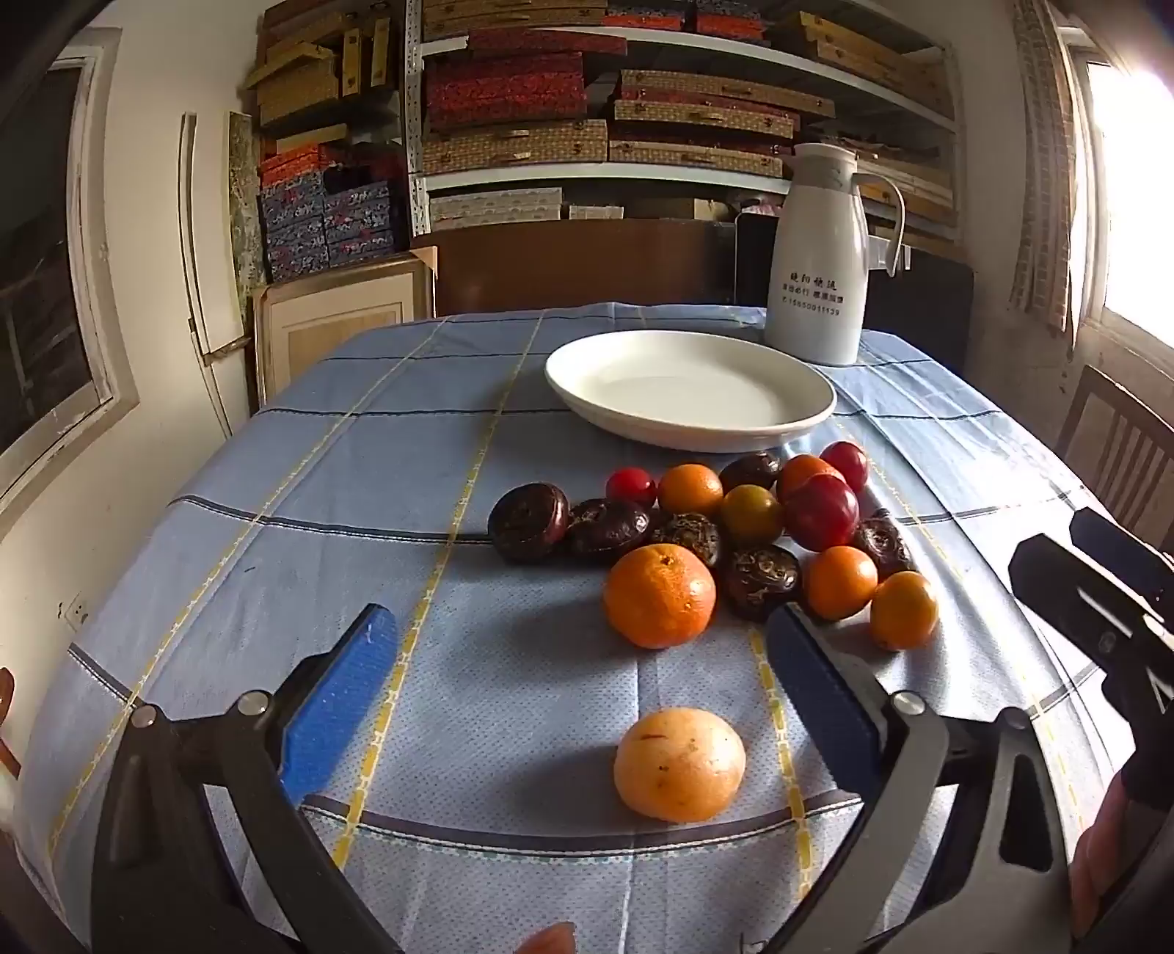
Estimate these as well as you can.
Edge to edge, how wide is the bright orange seen at [659, 595]?
A: 3.5 inches
B: 1.0 inches
C: 6.7 inches
D: 1.8 inches
Answer: D
Depth to the white thermos jug, please.
A: 17.6 inches
B: 37.8 inches
C: 81.4 inches
Answer: A
Of the two, the pale orange seen at [681, 764] and the white plate, which is closest to the camera?
A: the white plate
B: the pale orange
Answer: B
Depth reading at the bright orange seen at [659, 595]?
A: 6.6 inches
B: 12.3 inches
C: 22.8 inches
D: 42.1 inches
Answer: A
